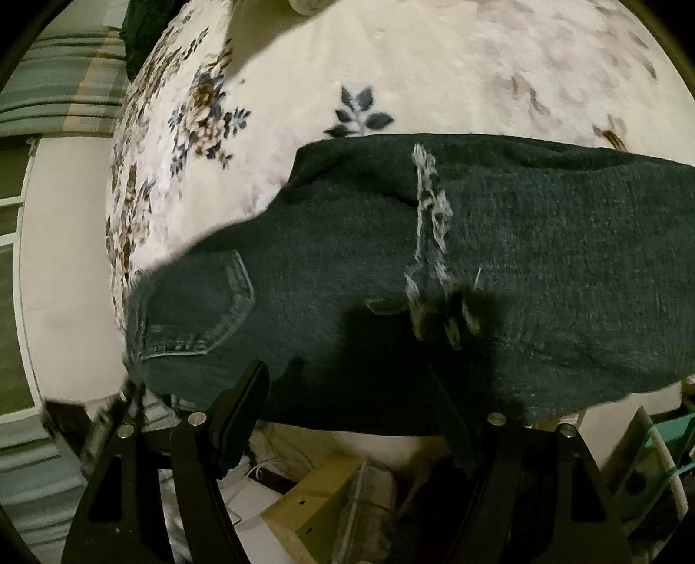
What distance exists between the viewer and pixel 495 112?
0.13 meters

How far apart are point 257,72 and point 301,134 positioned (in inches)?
4.71

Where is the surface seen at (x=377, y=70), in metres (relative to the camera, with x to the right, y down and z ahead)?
(0.024, -0.170, 0.156)

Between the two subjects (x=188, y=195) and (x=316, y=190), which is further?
(x=188, y=195)

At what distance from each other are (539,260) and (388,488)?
0.83m

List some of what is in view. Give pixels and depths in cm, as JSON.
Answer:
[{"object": "jeans", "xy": [500, 269], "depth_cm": 13.5}]

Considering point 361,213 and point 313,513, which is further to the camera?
point 313,513

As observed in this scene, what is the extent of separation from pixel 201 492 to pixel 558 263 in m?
0.18

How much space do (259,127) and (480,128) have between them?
7.97 inches

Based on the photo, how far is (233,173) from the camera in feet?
0.82

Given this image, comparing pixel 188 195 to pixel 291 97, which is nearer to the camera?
pixel 291 97

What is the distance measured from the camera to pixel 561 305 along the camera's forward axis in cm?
11.6

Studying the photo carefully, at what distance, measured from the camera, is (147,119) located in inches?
16.51

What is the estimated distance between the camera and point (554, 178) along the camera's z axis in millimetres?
115

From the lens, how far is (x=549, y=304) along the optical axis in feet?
0.40

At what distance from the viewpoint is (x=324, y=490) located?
2.190ft

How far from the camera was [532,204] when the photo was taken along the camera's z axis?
0.402 feet

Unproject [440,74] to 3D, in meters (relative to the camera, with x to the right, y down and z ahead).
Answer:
(0.066, -0.154, 0.136)
